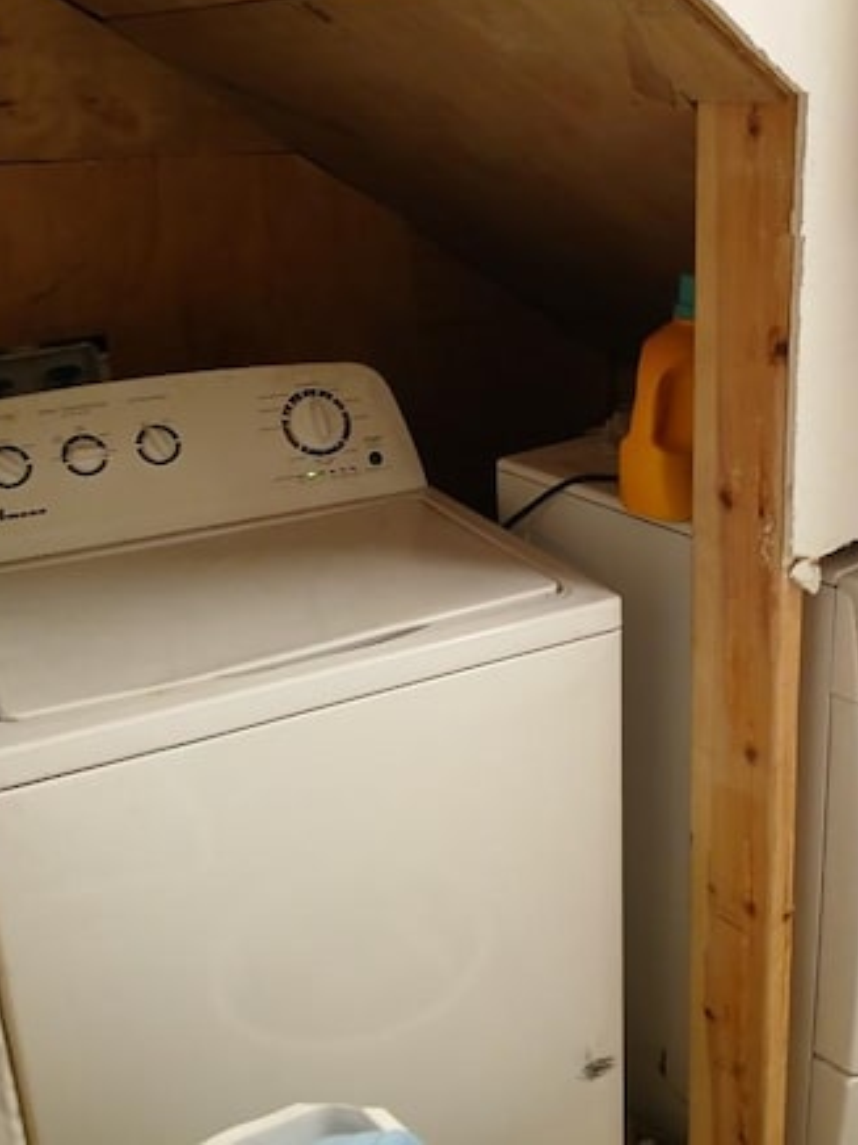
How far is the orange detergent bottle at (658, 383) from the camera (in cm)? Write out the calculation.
Edge pixels: (681, 274), (677, 524)
Physical span ~ 29.6 cm
Span in the image = sqrt((681 - 677)**2 + (524 - 274)**2) = 250 px
Focal length ~ 1230 px
Depth = focal length * physical span / span in the image = 1230 * 29.6 / 250 = 145.6 cm
